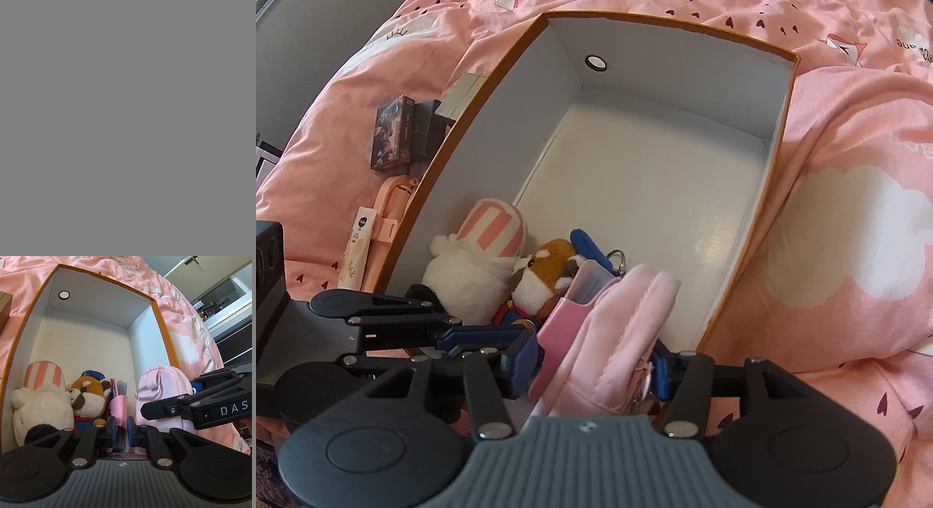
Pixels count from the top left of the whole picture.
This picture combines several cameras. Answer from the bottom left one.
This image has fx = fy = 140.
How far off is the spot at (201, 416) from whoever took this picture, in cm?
9.6 cm

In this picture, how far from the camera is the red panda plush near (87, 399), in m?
0.174 m

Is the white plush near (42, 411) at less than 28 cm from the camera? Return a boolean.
true

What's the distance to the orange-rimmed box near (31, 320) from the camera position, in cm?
14.0 cm

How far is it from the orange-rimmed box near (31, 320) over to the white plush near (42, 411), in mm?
115 mm

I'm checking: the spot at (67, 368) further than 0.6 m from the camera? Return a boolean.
false

